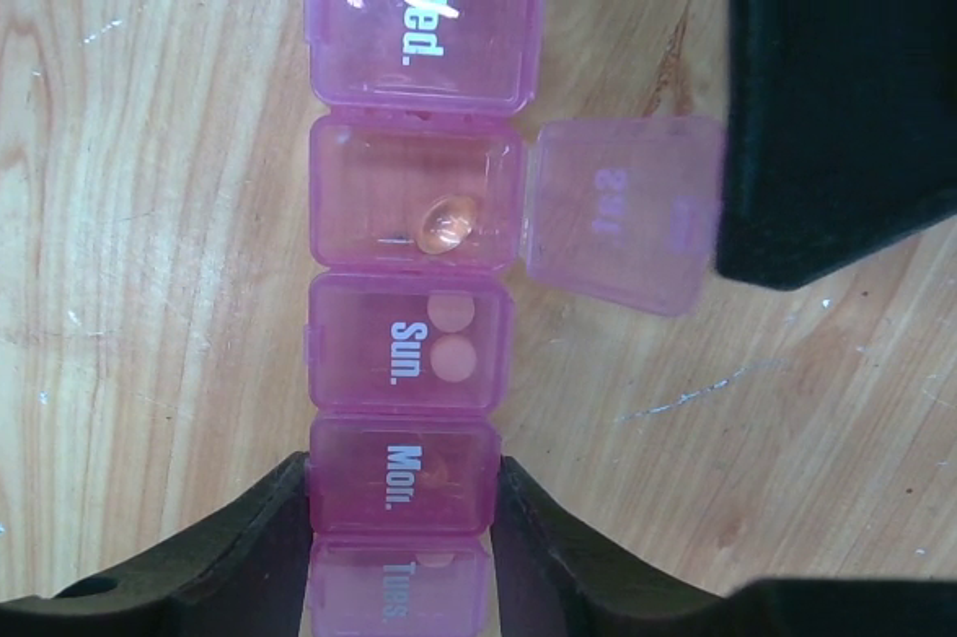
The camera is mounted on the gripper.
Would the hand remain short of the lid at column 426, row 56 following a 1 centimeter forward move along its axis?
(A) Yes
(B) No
A
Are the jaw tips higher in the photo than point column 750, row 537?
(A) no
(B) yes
B
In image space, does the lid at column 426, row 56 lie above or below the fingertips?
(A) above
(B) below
A
